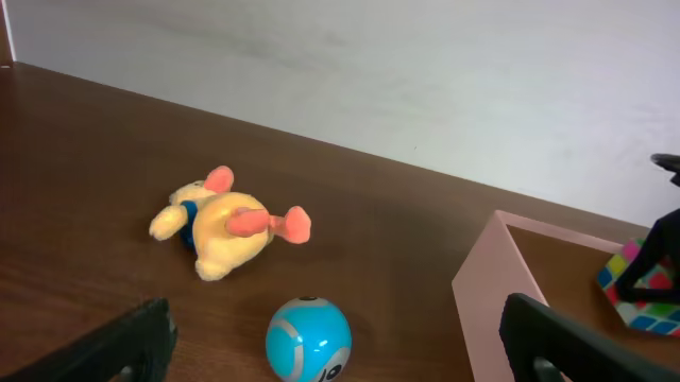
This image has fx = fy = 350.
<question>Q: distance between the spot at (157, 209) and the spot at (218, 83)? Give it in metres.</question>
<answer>about 0.292 metres</answer>
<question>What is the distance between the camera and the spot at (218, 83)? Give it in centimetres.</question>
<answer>about 57.0 centimetres</answer>
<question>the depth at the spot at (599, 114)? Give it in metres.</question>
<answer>about 0.573 metres</answer>
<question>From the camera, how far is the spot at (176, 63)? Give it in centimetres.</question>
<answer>about 55.6 centimetres</answer>
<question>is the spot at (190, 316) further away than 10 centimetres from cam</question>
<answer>yes</answer>
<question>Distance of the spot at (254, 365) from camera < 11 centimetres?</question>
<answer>no</answer>
